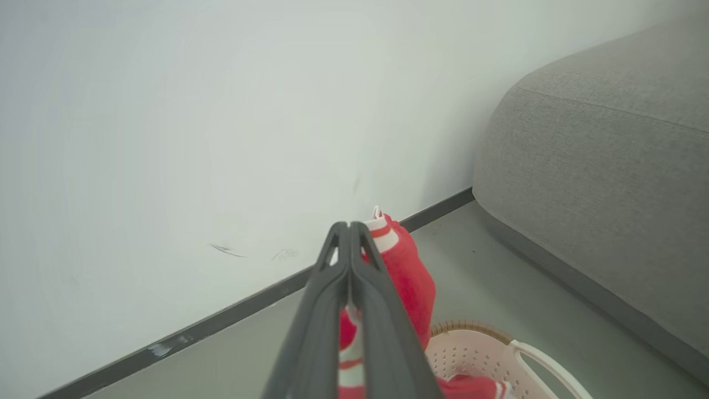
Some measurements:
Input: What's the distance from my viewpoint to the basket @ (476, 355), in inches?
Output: about 12.6 in
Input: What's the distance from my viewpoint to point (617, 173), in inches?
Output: about 11.7 in
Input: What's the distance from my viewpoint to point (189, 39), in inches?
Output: about 11.8 in
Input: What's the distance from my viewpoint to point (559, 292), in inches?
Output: about 18.4 in
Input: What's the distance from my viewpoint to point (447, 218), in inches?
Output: about 25.9 in
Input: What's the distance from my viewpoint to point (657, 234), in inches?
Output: about 10.8 in
